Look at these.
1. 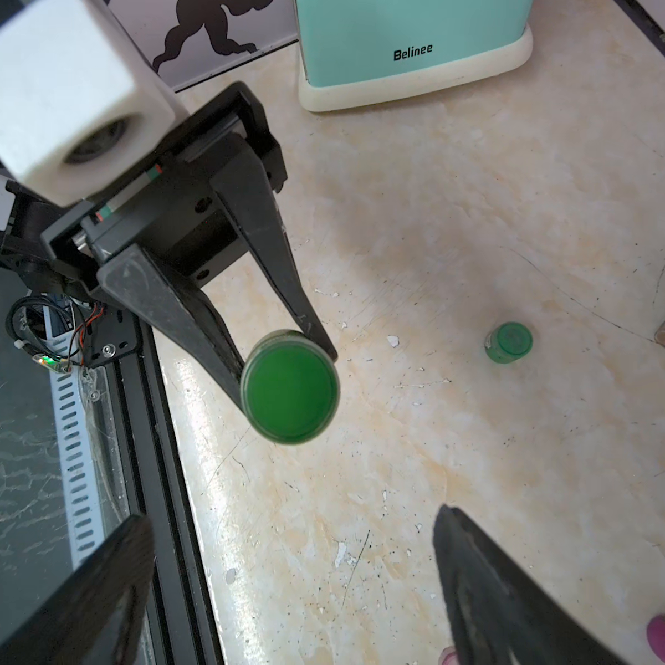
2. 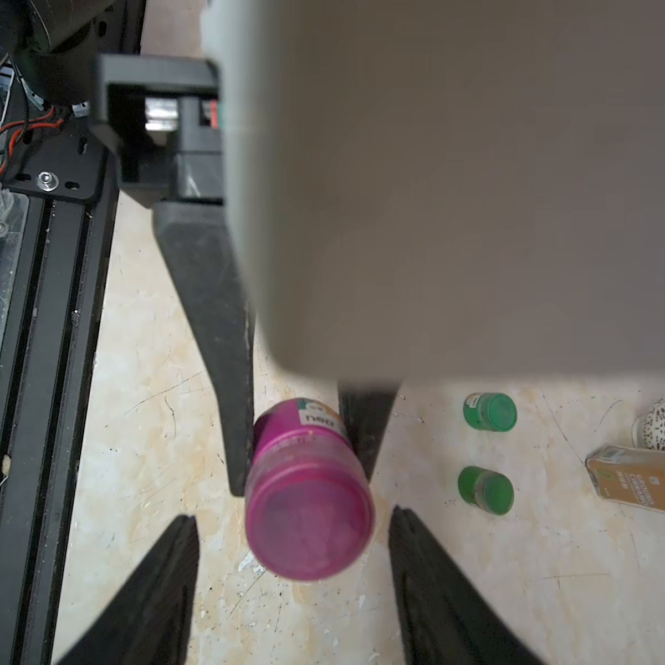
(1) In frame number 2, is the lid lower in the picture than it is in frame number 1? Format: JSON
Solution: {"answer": "yes"}
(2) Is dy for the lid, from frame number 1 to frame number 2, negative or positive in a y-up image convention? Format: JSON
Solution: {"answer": "negative"}
